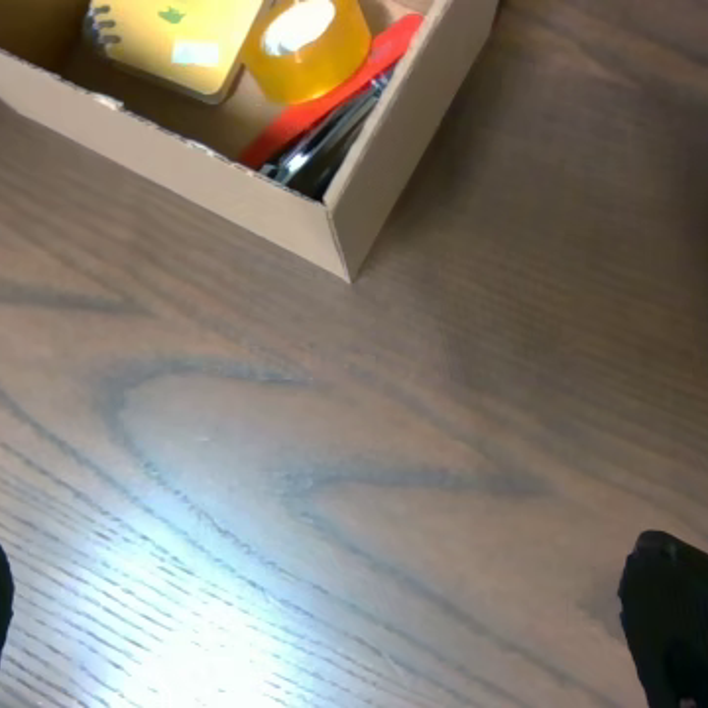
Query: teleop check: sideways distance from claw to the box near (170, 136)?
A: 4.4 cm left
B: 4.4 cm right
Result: A
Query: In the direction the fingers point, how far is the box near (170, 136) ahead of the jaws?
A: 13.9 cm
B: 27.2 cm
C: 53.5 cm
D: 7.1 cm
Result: A
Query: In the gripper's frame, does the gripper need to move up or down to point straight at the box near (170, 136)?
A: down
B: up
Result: B
